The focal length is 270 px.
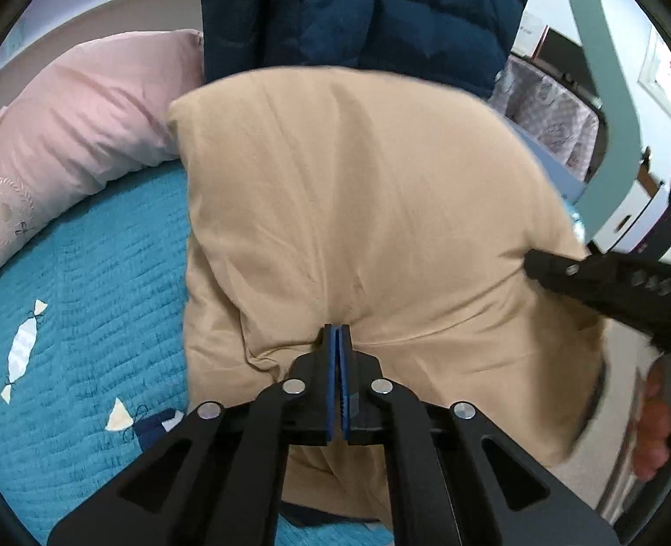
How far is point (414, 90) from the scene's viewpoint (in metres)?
0.135

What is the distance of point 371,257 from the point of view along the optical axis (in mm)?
117

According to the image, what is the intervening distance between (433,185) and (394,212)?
28 millimetres

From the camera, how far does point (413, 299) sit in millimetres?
121

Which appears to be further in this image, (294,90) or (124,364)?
(124,364)

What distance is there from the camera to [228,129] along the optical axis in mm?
99

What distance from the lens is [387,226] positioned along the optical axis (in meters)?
0.116

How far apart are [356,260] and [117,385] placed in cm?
23.1

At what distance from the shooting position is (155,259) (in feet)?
0.785

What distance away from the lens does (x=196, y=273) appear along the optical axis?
0.117 meters

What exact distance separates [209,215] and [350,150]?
0.070 metres

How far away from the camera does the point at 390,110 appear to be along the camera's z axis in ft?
0.401

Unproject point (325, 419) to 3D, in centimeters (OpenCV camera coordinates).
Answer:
(-0.2, 3.8, 6.3)

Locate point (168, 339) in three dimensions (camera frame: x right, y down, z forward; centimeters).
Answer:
(-14.6, 5.8, 19.8)

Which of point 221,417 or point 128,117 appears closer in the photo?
point 221,417

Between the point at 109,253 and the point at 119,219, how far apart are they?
5.7 centimetres

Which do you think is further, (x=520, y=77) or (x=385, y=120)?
(x=520, y=77)

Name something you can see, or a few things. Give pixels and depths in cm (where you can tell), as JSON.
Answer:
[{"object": "teal quilted bedspread", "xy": [93, 292]}, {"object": "tan cotton garment", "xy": [355, 196], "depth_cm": 11.6}, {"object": "pink pillow", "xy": [71, 139]}]
